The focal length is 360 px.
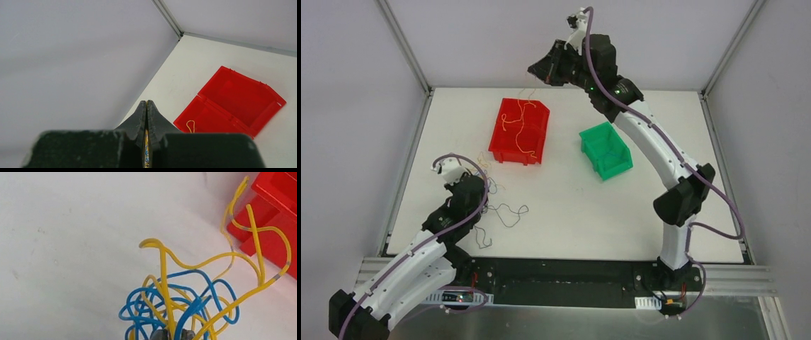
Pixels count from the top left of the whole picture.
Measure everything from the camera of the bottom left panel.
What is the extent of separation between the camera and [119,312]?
0.892 ft

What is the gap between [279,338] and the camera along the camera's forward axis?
29.4 cm

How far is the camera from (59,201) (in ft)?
0.996

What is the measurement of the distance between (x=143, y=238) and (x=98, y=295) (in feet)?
0.207

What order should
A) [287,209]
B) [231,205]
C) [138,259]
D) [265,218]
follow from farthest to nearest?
[231,205]
[138,259]
[265,218]
[287,209]

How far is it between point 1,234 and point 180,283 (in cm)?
14.3

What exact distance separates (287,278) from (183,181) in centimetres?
13.2

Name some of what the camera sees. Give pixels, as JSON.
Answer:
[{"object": "cables", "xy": [182, 296]}]

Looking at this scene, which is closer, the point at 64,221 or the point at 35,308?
the point at 35,308

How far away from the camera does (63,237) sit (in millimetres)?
292

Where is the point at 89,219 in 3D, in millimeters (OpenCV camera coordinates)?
(-48, -28, 302)

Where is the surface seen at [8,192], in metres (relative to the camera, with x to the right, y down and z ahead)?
(-0.109, -0.049, 0.298)

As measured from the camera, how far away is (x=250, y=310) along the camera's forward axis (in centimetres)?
29.9

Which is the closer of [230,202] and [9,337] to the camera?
[9,337]

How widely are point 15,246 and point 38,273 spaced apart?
0.028 meters

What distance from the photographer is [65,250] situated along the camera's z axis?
0.944 ft

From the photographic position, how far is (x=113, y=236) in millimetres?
300

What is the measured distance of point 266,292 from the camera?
30.8 centimetres
